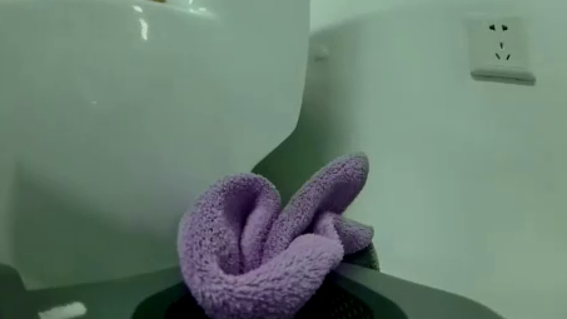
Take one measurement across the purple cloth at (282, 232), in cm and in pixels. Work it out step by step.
Real size ≈ 5.3 cm
Opposite edges: (227, 177), (325, 274)
Size in the image = √((325 − 227)² + (274 − 177)²) = 138 px
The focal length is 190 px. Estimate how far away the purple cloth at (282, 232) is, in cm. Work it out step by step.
Distance = focal length × real size / size in the image = 190 × 5.3 / 138 = 7.3 cm
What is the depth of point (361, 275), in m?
0.06
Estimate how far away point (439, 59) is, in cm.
18.4
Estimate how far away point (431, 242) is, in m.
0.21
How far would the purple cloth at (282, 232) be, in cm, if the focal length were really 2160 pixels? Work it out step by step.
Distance = focal length × real size / size in the image = 2160 × 5.3 / 138 = 83.0 cm
